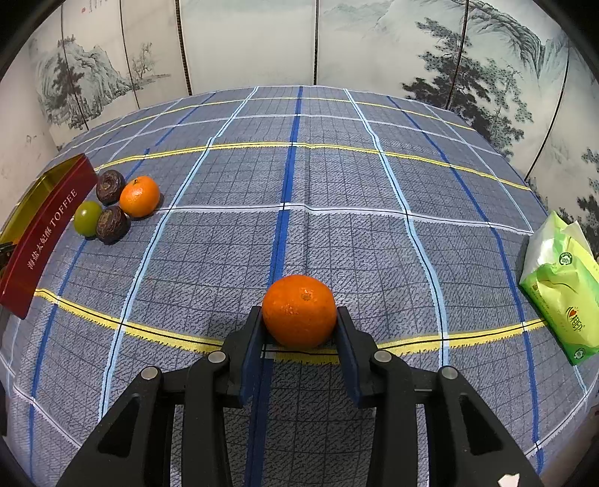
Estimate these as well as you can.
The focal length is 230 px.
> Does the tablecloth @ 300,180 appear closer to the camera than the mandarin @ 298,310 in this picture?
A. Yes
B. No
B.
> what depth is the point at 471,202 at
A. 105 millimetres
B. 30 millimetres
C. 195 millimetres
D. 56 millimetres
C.
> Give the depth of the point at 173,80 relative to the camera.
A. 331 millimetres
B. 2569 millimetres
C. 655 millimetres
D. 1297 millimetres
C.
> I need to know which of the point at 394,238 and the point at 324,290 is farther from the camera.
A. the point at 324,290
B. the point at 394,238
B.
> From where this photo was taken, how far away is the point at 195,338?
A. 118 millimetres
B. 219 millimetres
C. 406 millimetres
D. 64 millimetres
A.
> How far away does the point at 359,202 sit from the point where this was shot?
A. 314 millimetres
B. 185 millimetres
B.
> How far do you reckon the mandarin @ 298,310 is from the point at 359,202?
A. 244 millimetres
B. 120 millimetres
B.
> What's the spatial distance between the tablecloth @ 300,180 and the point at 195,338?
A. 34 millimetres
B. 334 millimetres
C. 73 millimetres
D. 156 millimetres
D.
